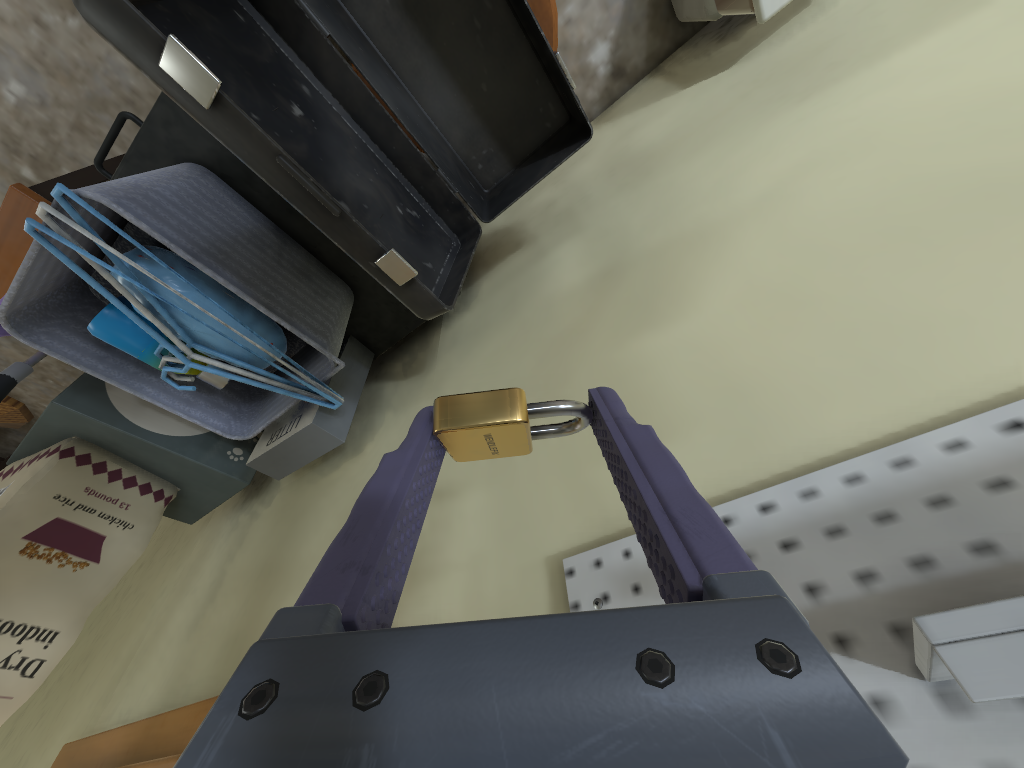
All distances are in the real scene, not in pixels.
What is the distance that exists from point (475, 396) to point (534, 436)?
3.7 centimetres

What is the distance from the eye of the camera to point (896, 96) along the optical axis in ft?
1.36

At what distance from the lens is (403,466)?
0.396 ft

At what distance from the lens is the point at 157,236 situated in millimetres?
473

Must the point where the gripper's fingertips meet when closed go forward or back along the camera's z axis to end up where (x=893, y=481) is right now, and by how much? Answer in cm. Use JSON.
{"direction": "forward", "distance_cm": 5.4}

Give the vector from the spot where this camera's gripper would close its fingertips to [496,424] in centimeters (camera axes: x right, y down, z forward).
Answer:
(-0.8, 0.1, -3.0)

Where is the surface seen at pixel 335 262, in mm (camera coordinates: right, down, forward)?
(-339, -234, 735)

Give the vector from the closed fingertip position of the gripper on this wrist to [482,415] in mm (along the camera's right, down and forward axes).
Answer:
(-13, -2, -28)

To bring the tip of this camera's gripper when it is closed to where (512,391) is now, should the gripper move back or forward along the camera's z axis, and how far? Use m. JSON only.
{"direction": "back", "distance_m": 0.025}

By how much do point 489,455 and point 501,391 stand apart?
37 millimetres

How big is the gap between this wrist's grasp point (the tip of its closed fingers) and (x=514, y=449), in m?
0.02

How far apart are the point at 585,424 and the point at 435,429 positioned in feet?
0.20

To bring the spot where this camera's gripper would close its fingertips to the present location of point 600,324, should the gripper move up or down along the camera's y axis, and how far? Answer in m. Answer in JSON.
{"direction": "up", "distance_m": 0.092}

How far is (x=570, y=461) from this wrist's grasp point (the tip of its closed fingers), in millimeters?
255

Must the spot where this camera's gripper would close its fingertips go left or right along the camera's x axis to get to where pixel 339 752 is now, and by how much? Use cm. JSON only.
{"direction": "left", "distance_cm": 2.2}

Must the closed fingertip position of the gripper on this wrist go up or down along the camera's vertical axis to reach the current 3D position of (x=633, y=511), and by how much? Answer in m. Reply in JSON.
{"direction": "down", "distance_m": 0.021}

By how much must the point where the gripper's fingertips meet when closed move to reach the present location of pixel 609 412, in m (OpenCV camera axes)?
(0.033, -0.003, -0.028)

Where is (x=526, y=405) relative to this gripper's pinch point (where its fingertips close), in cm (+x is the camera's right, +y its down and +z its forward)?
(0.3, -0.5, -2.4)

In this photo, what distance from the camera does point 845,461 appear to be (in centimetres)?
24.1

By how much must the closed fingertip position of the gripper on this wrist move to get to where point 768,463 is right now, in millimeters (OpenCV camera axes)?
(191, 47, 120)
